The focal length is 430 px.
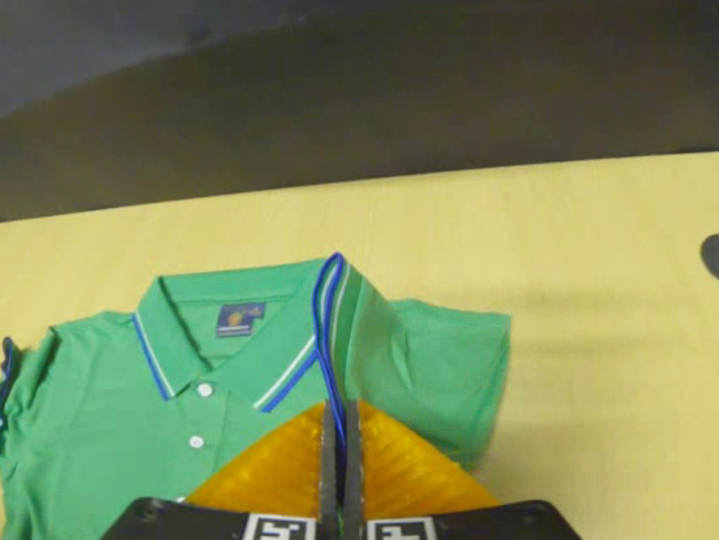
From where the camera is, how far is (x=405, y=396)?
8.84 inches

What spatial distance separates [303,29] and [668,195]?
0.343 m

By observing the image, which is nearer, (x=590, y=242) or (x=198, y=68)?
(x=198, y=68)

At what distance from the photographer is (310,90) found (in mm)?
279

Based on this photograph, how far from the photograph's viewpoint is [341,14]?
21.6 centimetres

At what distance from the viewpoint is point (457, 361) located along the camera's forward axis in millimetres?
242

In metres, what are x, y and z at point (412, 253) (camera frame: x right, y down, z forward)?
(0.041, -0.014, 0.317)

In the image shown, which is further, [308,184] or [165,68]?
[308,184]

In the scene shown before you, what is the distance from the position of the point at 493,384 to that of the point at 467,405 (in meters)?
0.022

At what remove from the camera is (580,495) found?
169 mm

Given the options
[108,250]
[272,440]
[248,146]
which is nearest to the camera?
[272,440]

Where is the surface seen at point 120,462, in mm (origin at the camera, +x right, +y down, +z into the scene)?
(-155, 152, 216)

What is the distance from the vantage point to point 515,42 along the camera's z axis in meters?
0.227

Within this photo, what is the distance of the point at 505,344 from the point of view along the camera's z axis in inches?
9.64

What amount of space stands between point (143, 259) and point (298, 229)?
160 millimetres

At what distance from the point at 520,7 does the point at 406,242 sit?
216mm

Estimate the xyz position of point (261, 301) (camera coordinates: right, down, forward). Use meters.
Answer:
(-0.073, 0.028, 0.307)

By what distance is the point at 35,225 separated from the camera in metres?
0.458

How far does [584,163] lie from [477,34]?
195mm

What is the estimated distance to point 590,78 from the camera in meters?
0.247

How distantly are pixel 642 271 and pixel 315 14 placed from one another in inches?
11.99

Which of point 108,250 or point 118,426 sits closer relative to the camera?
point 118,426

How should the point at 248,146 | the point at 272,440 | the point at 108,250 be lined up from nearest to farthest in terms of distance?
the point at 272,440
the point at 248,146
the point at 108,250
